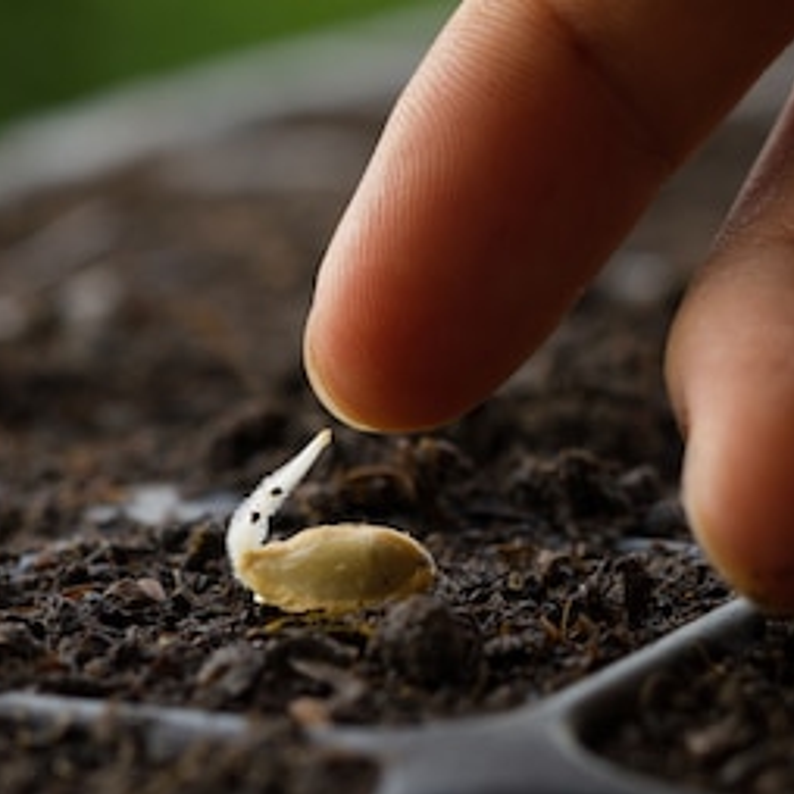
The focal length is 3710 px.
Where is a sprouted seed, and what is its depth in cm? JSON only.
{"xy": [320, 551], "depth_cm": 21.3}
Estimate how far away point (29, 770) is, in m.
0.186
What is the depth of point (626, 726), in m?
0.193
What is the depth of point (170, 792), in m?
0.181
